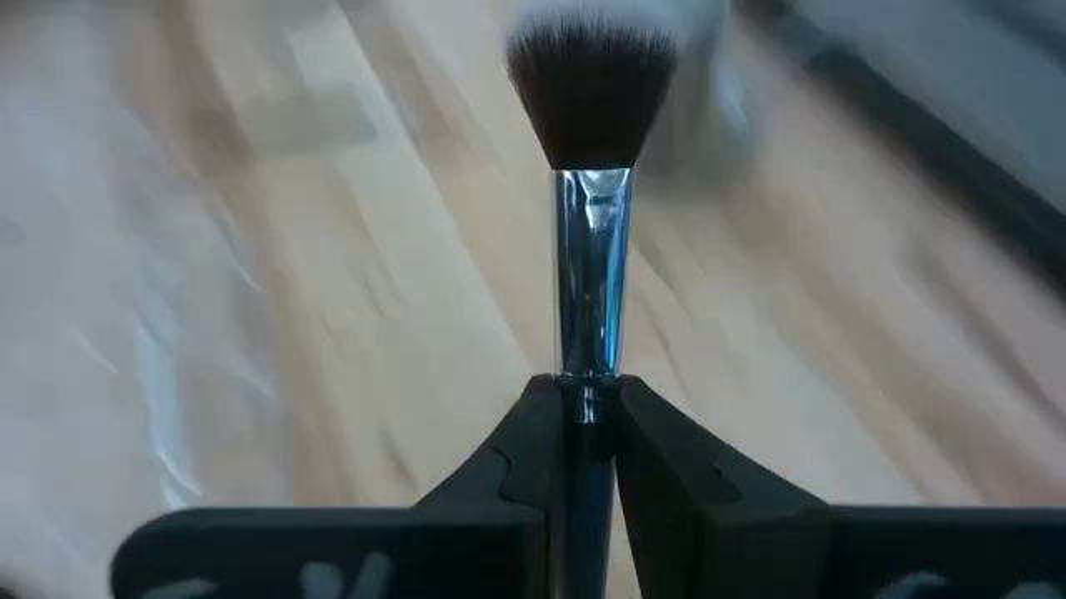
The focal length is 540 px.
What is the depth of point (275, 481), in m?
0.255
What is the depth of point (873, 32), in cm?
34.4
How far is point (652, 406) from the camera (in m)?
0.090
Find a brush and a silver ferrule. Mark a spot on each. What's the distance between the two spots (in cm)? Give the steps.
Brush: pixel (593, 50), depth ≈ 8.1 cm
Silver ferrule: pixel (593, 192), depth ≈ 8.7 cm
Gap in the image plane ≈ 2.0 cm
Depth gap = 8.7 - 8.1 = 0.6 cm
Distance = √(gap in the image plane² + depth gap²) = √(2.0² + 0.6²) = 2.1 cm
